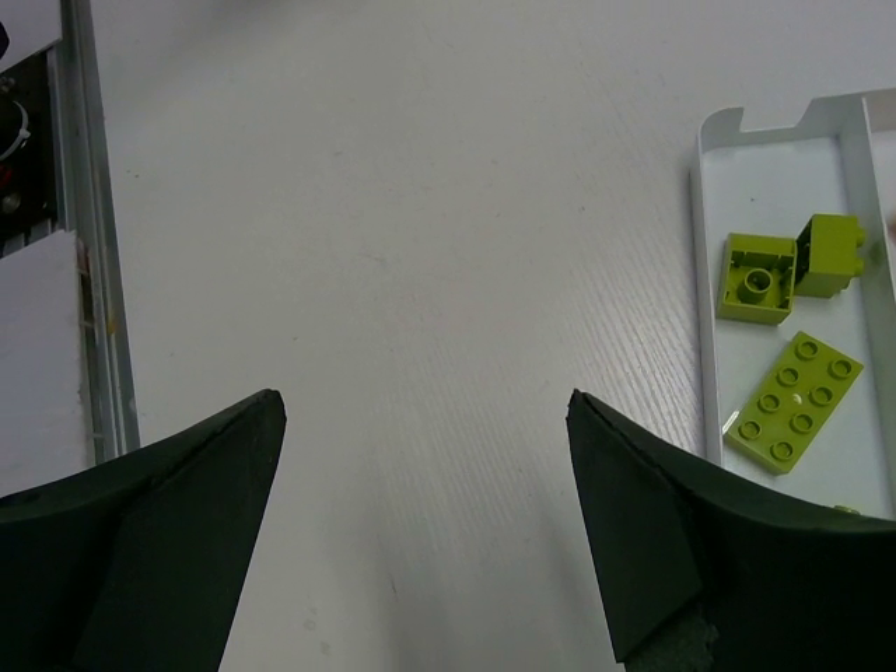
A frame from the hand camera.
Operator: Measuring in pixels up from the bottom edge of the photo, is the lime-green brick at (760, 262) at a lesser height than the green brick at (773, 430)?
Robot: No
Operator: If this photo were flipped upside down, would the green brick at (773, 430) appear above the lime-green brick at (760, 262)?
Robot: Yes
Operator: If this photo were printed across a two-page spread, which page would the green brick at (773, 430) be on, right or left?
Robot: Right
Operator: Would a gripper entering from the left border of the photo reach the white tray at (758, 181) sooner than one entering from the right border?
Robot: No
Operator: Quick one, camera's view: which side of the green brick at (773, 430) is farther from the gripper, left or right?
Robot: Right
